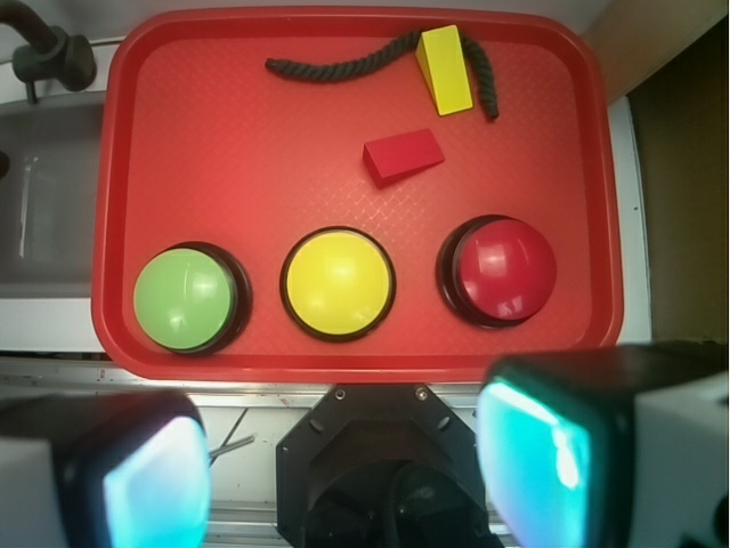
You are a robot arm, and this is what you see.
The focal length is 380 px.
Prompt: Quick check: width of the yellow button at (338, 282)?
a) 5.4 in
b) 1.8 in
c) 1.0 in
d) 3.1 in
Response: d

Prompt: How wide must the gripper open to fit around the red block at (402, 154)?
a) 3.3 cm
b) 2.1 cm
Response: a

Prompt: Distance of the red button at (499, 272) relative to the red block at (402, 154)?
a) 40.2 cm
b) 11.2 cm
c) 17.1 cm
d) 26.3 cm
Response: b

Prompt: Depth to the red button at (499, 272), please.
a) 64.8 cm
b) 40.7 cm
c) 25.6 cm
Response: c

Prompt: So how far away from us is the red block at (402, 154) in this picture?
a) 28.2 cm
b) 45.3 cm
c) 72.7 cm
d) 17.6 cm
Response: a

